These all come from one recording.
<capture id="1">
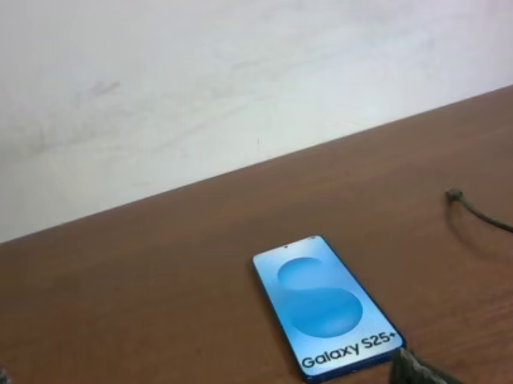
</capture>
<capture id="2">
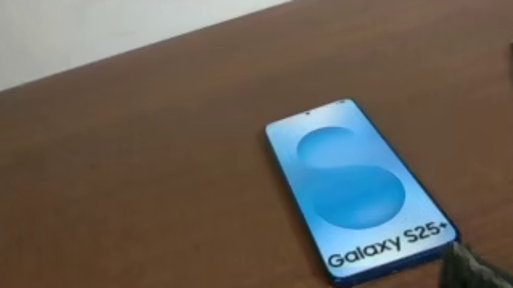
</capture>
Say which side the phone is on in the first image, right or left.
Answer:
Right.
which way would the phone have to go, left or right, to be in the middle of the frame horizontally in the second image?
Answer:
Left.
